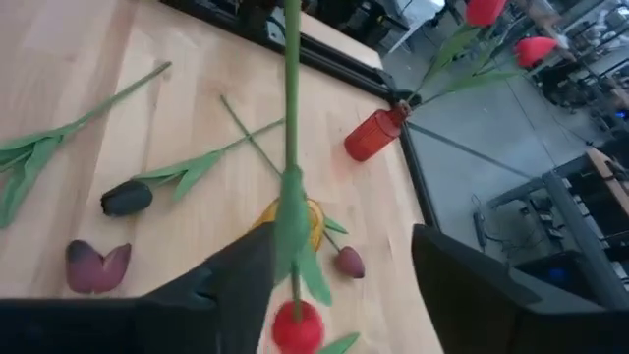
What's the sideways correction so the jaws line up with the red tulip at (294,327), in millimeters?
Left by 25 millimeters.
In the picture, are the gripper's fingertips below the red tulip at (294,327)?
No.
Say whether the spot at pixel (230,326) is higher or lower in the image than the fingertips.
Lower.
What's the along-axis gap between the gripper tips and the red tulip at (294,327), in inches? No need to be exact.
2 inches.
